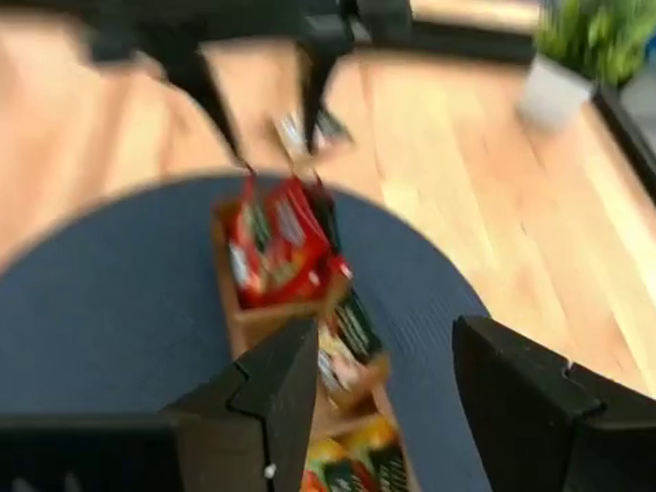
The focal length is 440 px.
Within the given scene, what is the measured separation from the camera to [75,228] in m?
0.332

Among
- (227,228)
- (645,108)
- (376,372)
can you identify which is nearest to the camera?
(376,372)

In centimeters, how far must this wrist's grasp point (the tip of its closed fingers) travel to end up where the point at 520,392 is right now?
4.3

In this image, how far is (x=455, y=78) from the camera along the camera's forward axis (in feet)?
1.723

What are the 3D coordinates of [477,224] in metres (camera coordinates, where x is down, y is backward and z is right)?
(-0.020, -0.401, 0.138)

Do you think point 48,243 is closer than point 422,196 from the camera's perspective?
Yes

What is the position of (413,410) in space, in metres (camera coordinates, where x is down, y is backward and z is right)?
(0.111, -0.295, 0.058)

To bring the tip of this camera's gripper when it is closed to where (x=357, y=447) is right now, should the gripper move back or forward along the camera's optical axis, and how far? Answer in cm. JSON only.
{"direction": "forward", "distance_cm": 10.8}

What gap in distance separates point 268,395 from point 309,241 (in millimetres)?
201

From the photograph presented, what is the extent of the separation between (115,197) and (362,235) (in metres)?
0.201

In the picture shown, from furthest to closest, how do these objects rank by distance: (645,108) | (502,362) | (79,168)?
(645,108) > (79,168) > (502,362)

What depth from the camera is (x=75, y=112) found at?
406 millimetres

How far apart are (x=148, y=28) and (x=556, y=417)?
0.852ft

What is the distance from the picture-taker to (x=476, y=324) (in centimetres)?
8.9

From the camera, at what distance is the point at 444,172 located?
432mm

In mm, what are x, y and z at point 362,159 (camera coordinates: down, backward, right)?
(-84, -426, 34)

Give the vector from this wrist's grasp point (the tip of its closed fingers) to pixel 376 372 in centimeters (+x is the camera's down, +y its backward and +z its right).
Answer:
(5.1, -13.5, 1.3)

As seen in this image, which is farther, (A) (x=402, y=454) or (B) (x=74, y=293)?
(B) (x=74, y=293)

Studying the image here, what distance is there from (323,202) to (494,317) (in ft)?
0.580

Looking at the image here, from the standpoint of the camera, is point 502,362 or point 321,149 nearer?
point 502,362

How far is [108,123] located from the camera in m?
0.405

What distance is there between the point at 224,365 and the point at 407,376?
126mm

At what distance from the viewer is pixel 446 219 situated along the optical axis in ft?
1.308

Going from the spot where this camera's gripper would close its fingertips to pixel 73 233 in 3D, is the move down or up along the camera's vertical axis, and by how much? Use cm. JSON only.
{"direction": "up", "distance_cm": 2.8}

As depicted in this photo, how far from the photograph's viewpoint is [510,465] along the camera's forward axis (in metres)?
0.074

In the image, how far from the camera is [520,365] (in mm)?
70

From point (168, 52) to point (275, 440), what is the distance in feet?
0.782
